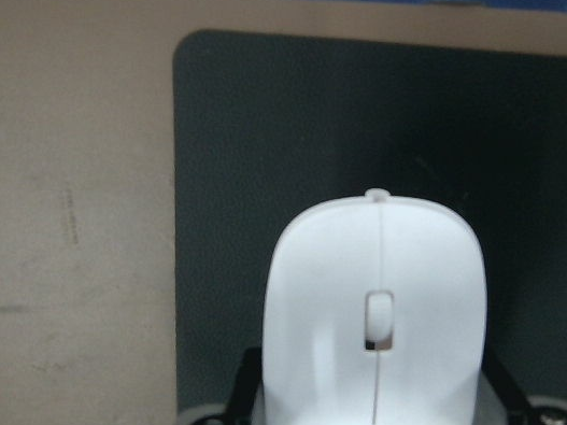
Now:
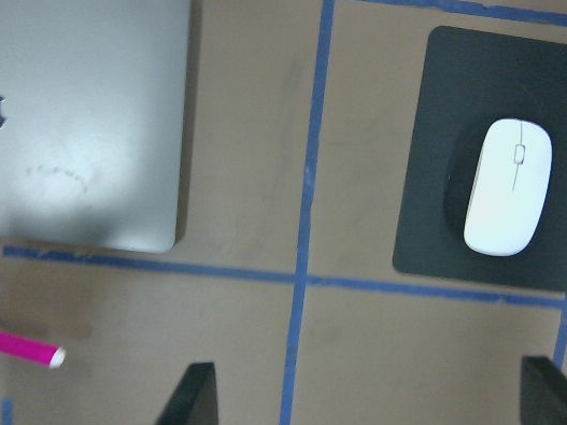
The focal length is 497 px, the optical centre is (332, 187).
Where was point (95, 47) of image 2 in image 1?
out of view
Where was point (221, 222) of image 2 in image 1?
out of view
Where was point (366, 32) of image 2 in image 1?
[19, 60]
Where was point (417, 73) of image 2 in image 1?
[162, 147]
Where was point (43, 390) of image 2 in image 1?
out of view
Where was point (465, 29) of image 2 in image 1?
[259, 35]
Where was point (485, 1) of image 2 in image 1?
out of view
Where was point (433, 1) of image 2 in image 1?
out of view
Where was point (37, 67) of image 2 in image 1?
out of view
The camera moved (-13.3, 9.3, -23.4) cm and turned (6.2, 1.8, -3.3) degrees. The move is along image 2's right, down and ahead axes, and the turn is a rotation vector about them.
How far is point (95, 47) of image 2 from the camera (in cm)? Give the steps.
In image 1: out of view, so can't triangulate
Estimated depth ≈ 38.7 cm
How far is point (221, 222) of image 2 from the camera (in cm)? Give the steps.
In image 1: out of view, so can't triangulate
Estimated depth ≈ 41.8 cm
